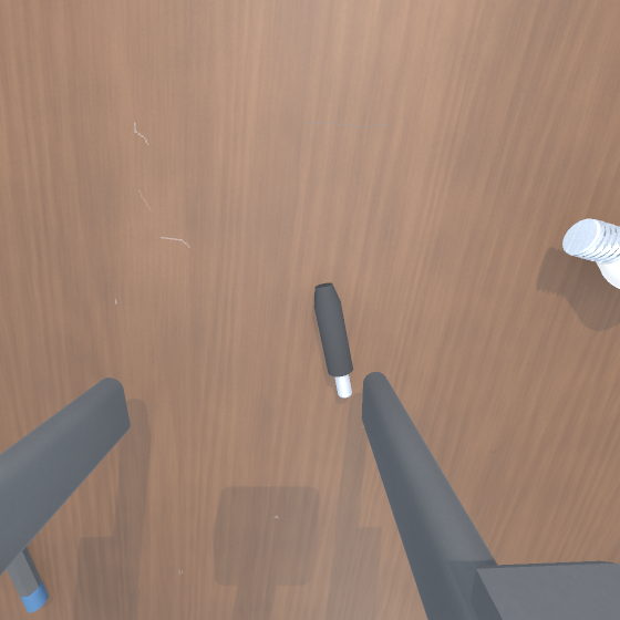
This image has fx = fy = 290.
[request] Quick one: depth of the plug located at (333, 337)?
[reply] 10.4cm
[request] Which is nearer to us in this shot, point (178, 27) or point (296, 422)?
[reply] Point (178, 27)
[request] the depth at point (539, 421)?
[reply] 12.7cm
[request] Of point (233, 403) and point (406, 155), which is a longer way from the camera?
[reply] Point (233, 403)
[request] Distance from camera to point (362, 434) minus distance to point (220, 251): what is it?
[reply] 2.2cm
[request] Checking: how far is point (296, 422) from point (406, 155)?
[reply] 10.9cm
